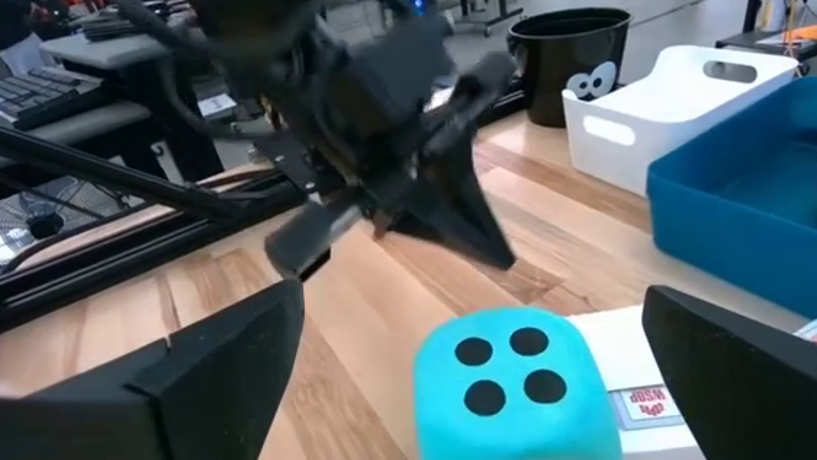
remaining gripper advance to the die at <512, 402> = 5.6cm
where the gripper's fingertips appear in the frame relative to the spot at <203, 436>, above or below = above
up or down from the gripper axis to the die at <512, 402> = down
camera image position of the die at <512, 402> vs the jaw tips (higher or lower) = lower
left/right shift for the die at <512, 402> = right: 2.2cm
